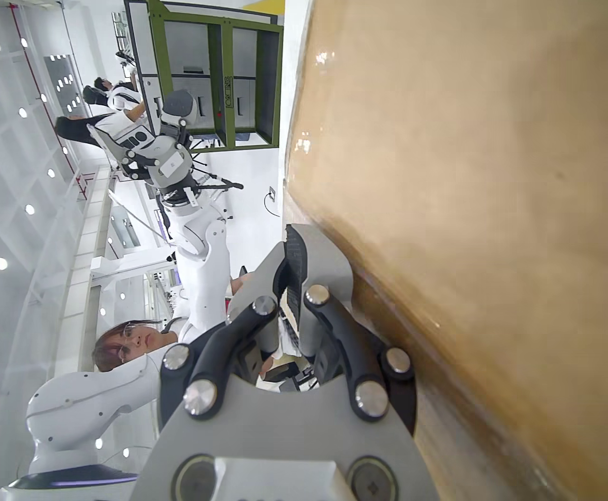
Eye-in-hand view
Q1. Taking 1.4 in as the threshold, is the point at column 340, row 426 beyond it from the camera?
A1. yep

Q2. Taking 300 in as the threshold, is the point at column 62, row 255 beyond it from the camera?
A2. nope

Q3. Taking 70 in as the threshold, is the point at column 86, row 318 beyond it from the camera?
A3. yep

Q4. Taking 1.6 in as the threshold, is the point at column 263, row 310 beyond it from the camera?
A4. yep

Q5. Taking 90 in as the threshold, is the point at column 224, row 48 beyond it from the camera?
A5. nope

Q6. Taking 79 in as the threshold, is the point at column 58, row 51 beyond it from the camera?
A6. yep

